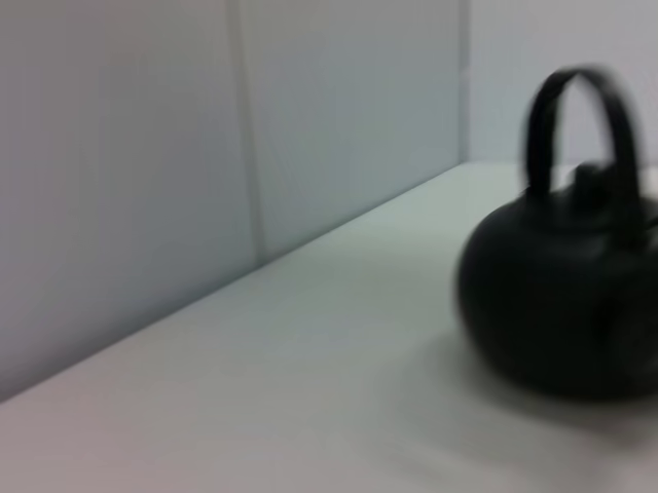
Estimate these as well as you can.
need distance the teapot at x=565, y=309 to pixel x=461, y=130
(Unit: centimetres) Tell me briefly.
The Euclidean distance from the teapot at x=565, y=309 to pixel x=461, y=130 measures 57.5 centimeters.
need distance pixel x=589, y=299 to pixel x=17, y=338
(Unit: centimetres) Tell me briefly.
The Euclidean distance from pixel x=589, y=299 to pixel x=17, y=338 measures 32.5 centimeters.
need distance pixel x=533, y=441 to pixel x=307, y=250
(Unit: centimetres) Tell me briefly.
The Euclidean distance from pixel x=533, y=441 to pixel x=307, y=250 measures 32.2 centimeters.
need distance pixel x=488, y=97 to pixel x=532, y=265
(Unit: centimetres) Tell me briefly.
The Euclidean distance from pixel x=488, y=97 to pixel x=532, y=265 measures 55.0 centimeters.
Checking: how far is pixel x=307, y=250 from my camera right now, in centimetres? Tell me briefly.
Seen from the camera, pixel x=307, y=250 lies at a depth of 57.9 centimeters.
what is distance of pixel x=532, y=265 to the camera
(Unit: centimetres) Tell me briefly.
From where the picture was taken, pixel x=532, y=265 is about 29.5 centimeters away.
